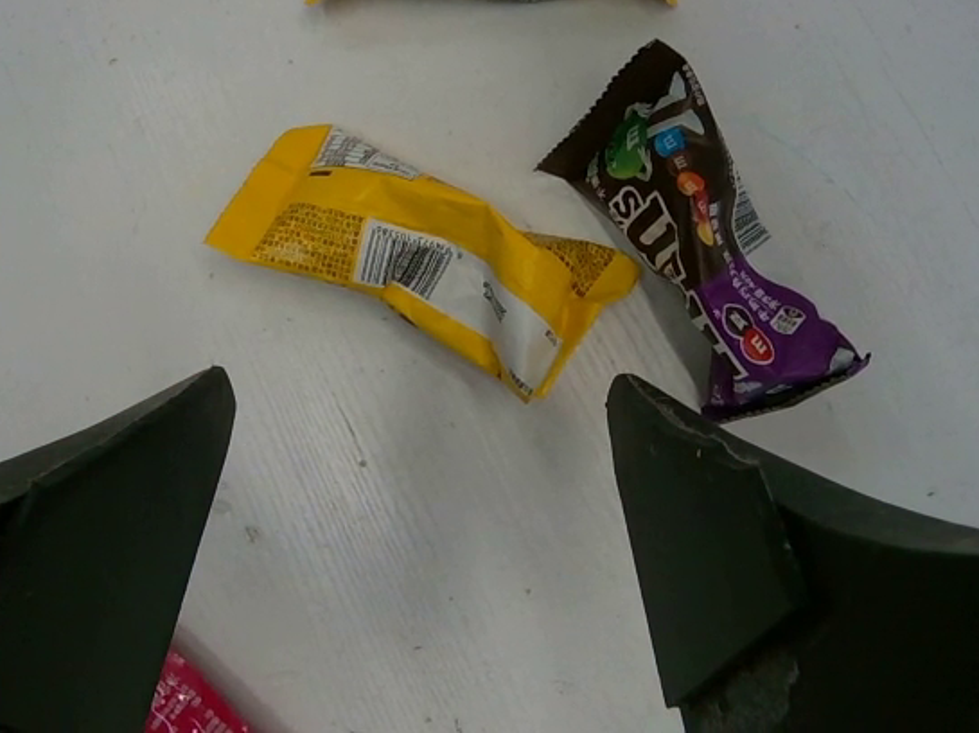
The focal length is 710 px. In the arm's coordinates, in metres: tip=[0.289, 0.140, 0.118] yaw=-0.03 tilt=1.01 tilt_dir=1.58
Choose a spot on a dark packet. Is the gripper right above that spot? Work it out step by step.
Dark packet: at (645, 157)
Going straight down, the gripper lands at: (450, 393)
Error right in the image ≈ 0.063 m
Error up in the image ≈ 0.073 m
Image right, in the arm's axes = (cos(yaw), sin(yaw)) = (cos(-0.03), sin(-0.03)) = (1.000, -0.030)
Image up, in the arm's axes = (-sin(yaw), cos(yaw)) = (0.030, 1.000)
Move = error right × image right + error up × image up = 0.063 × (1.000, -0.030) + 0.073 × (0.030, 1.000) = (0.065, 0.071) m
Target = tip + move = (0.289, 0.140) + (0.065, 0.071) = (0.354, 0.211) m
Distance to move = √(0.065² + 0.071²) = 0.096 m
Lined up (within 0.02 m)? 0.096 ≥ 0.02, so no
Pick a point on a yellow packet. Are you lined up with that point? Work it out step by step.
Yellow packet: at (329, 211)
Going straight down, the gripper lands at: (450, 393)
Error right in the image ≈ -0.037 m
Error up in the image ≈ 0.059 m
Image right, in the arm's axes = (cos(yaw), sin(yaw)) = (cos(-0.03), sin(-0.03)) = (1.000, -0.030)
Image up, in the arm's axes = (-sin(yaw), cos(yaw)) = (0.030, 1.000)
Move = error right × image right + error up × image up = -0.037 × (1.000, -0.030) + 0.059 × (0.030, 1.000) = (-0.035, 0.060) m
Target = tip + move = (0.289, 0.140) + (-0.035, 0.060) = (0.254, 0.200) m
Distance to move = √((-0.035)² + 0.060²) = 0.069 m
Lined up (within 0.02 m)? 0.069 ≥ 0.02, so no
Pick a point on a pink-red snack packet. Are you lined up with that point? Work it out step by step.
Pink-red snack packet: at (185, 705)
Going straight down, the gripper lands at: (450, 393)
Error right in the image ≈ -0.091 m
Error up in the image ≈ -0.108 m
Image right, in the arm's axes = (cos(yaw), sin(yaw)) = (cos(-0.03), sin(-0.03)) = (1.000, -0.030)
Image up, in the arm's axes = (-sin(yaw), cos(yaw)) = (0.030, 1.000)
Move = error right × image right + error up × image up = -0.091 × (1.000, -0.030) + (-0.108) × (0.030, 1.000) = (-0.094, -0.105) m
Target = tip + move = (0.289, 0.140) + (-0.094, -0.105) = (0.195, 0.035) m
Distance to move = √((-0.094)² + (-0.105)²) = 0.141 m
Lined up (within 0.02 m)? 0.141 ≥ 0.02, so no
